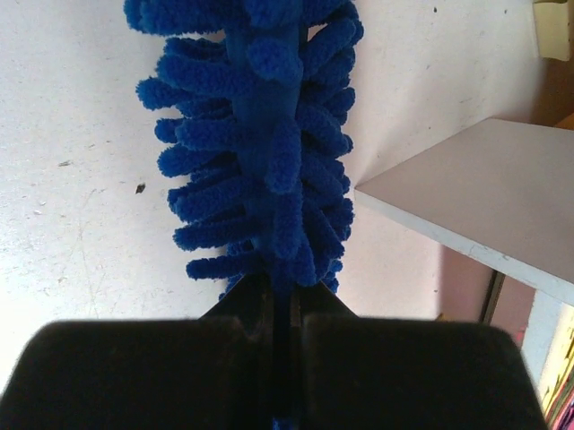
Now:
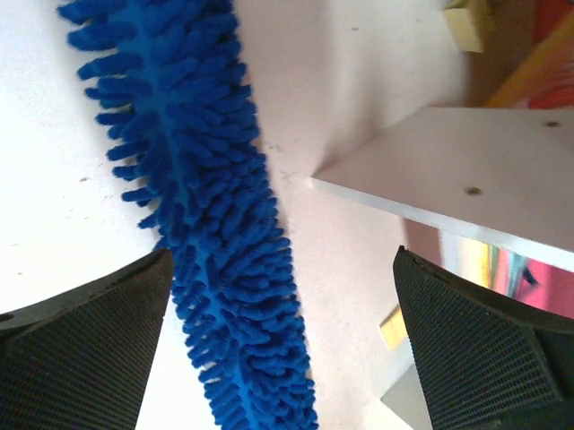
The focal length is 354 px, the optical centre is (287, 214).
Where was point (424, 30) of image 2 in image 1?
[508, 25]
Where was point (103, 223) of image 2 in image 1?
[85, 225]
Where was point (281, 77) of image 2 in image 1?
hidden
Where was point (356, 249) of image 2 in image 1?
[386, 276]
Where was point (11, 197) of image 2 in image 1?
out of view
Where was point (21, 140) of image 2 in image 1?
out of view
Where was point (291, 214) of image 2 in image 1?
hidden
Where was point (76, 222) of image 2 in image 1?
[47, 221]
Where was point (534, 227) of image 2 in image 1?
out of view
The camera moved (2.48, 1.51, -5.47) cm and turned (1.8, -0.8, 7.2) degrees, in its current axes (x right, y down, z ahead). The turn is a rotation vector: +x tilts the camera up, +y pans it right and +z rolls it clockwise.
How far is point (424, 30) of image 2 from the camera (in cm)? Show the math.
Match in image 1: (508, 25)
Lens distortion: small
Without the rotation = (508, 25) rotated by (-1.8, 0.8, -7.2) degrees = (486, 11)
Shift in x = 486 - 424 = 62 px
Pixels from centre = 486 - 287 = 199 px
Depth = (focal length * move right - pixels from centre * move ahead) / shift = (354 * 2.48 - 199 * (-5.47)) / 62 = (877.92 - (-1088.53)) / 62 = 1966.45 / 62 = 31.7 cm
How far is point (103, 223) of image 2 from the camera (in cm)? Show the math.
Match in image 1: (85, 225)
Lens distortion: small
Without the rotation = (85, 225) rotated by (-1.8, 0.8, -7.2) degrees = (95, 261)
Shift in y = 261 - 223 = 38 px
Pixels from centre = 261 - 214 = 47 px
Depth = (focal length * move down - pixels from centre * move ahead) / shift = (354 * 1.51 - 47 * (-5.47)) / 38 = (534.54 - (-257.09)) / 38 = 791.63 / 38 = 20.8 cm
